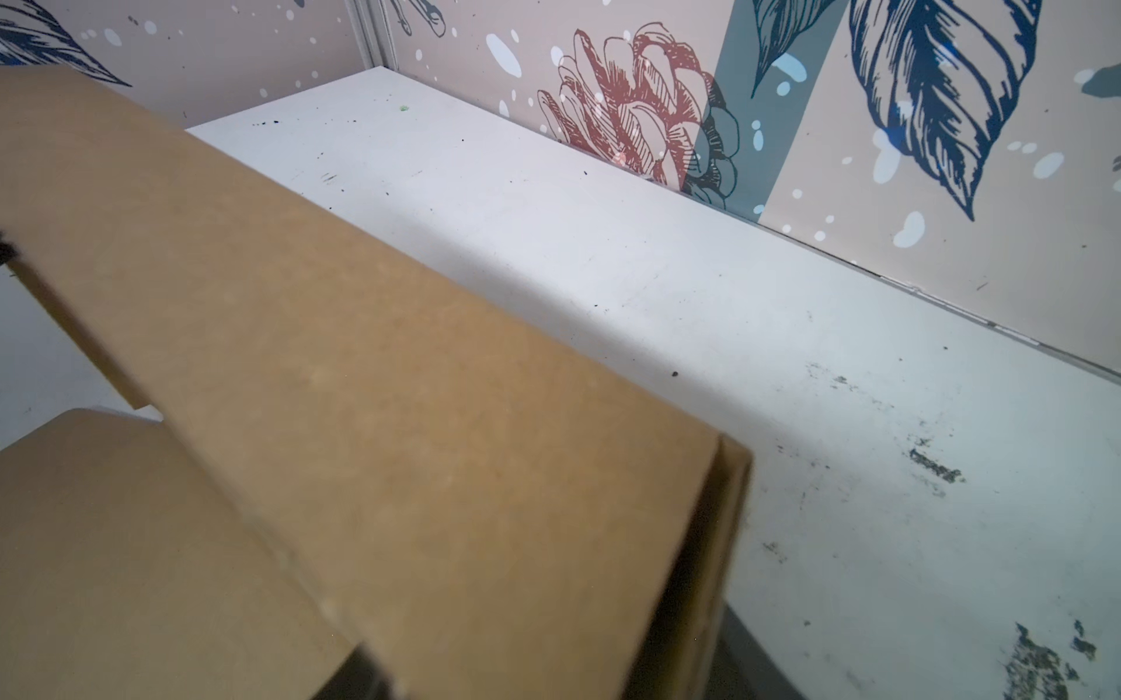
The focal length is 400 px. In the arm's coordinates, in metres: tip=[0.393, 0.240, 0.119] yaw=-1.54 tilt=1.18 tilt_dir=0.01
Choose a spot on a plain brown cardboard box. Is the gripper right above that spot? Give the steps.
Plain brown cardboard box: at (317, 326)
Spot straight below the gripper: (545, 632)
Gap right in the picture: about -0.058 m
Gap up in the picture: about 0.042 m
Picture right, in the arm's axes = (cos(yaw), sin(yaw)) = (cos(-1.54), sin(-1.54)) = (0.031, -1.000)
Picture up, in the arm's axes = (-sin(yaw), cos(yaw)) = (1.000, 0.031)
Move = gap right * picture right + gap up * picture up = -0.058 * (0.031, -1.000) + 0.042 * (1.000, 0.031) = (0.040, 0.059) m
Goal = tip + move = (0.393, 0.240) + (0.040, 0.059) = (0.433, 0.299) m
Length of the move = sqrt(0.040^2 + 0.059^2) = 0.071 m
Lined up (within 0.02 m)? 0.071 >= 0.02, so no
